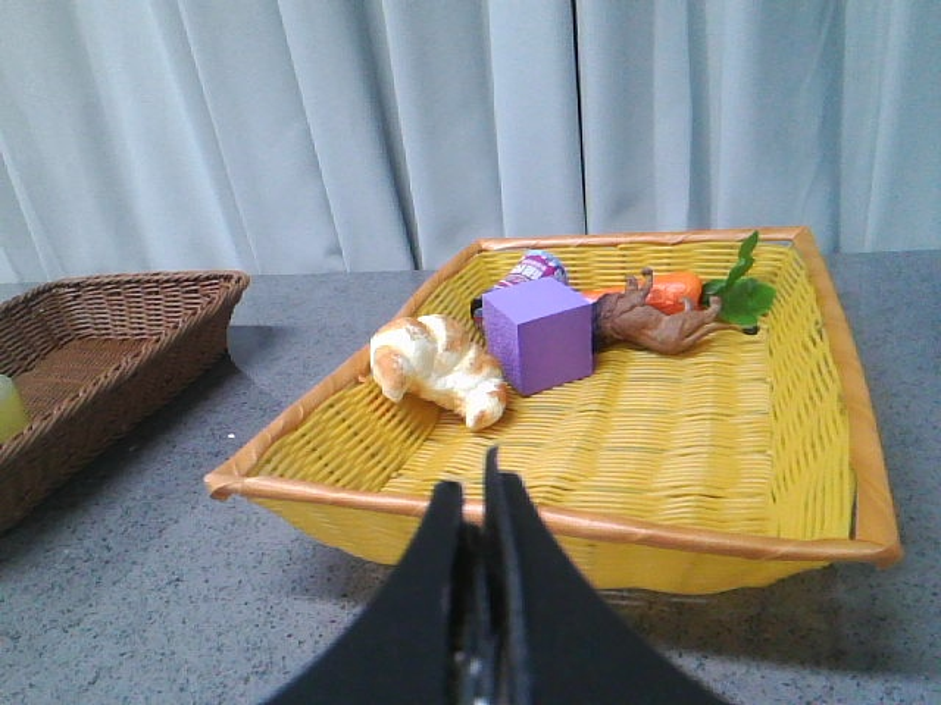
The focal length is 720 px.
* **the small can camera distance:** 58.5 centimetres.
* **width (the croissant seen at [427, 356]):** 5.5 centimetres.
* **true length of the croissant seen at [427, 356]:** 9.5 centimetres.
